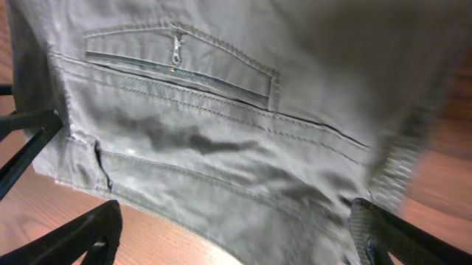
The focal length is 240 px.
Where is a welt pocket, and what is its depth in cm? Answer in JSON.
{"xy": [166, 51], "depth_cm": 15.4}
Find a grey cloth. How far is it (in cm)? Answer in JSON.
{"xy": [246, 107], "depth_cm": 14.7}
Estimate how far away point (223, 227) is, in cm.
18.4
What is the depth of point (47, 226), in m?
0.317
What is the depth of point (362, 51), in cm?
11.7
